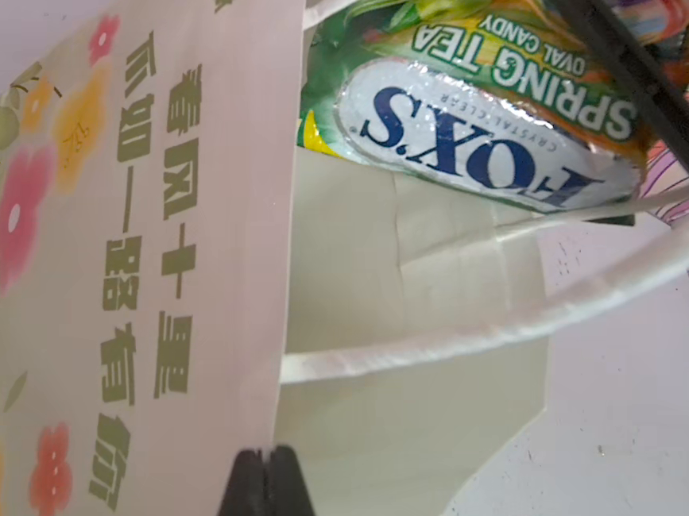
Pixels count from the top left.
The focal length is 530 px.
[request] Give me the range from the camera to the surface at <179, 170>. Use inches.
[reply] Roughly 4.9 in.
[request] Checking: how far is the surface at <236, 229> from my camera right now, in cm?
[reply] Roughly 10.9 cm.
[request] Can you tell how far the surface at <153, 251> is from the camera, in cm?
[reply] Roughly 12.7 cm.
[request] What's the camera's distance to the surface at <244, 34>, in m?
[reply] Roughly 0.118 m.
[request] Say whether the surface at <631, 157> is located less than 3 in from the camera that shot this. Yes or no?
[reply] No.
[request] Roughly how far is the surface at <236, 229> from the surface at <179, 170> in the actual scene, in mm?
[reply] Roughly 27 mm.
